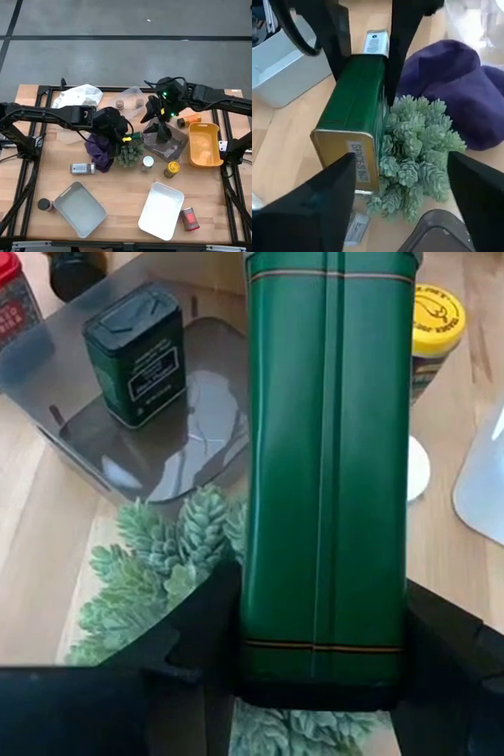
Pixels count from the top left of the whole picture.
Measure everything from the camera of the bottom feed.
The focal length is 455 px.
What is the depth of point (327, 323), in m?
0.080
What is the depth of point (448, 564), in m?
0.329
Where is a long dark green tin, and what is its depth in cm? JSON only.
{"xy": [325, 435], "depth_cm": 7.9}
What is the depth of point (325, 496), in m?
0.079
